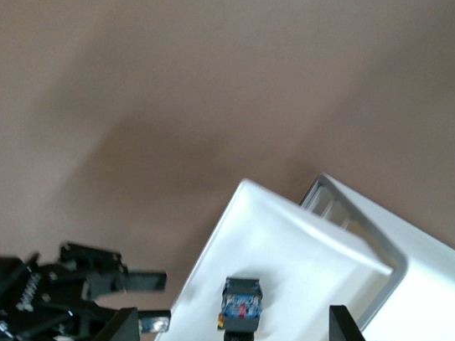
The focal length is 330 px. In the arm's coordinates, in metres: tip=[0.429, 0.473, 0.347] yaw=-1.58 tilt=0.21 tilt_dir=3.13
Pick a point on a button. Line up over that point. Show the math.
Button: at (239, 320)
Where the gripper would land: (241, 214)
Offset right in the picture ~ -0.003 m
Offset up in the picture ~ -0.094 m
Picture right, in the arm's axes = (cos(yaw), sin(yaw)) = (cos(-1.58), sin(-1.58)) = (-0.009, -1.000)
Picture up, in the arm's axes = (-sin(yaw), cos(yaw)) = (1.000, -0.009)
Move = offset right * picture right + offset up * picture up = -0.003 * (-0.009, -1.000) + (-0.094) * (1.000, -0.009) = (-0.094, 0.004) m
New position = tip + move = (0.429, 0.473) + (-0.094, 0.004) = (0.335, 0.477) m
Distance to move = sqrt((-0.094)**2 + 0.004**2) = 0.094 m
Lined up already (within 0.02 m)? 0.094 >= 0.02, so no
